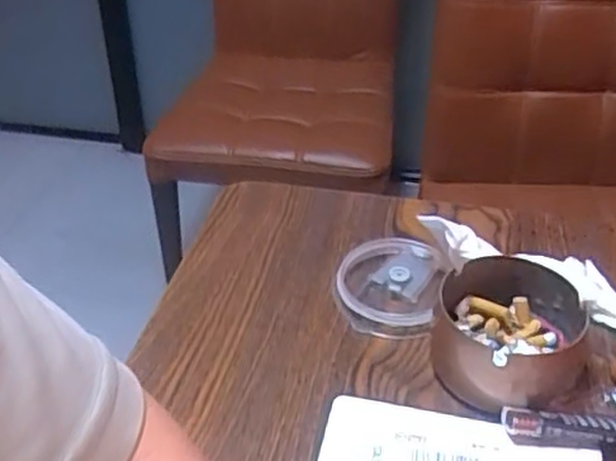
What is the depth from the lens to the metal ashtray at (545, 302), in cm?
43.1
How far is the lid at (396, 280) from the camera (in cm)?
49.3
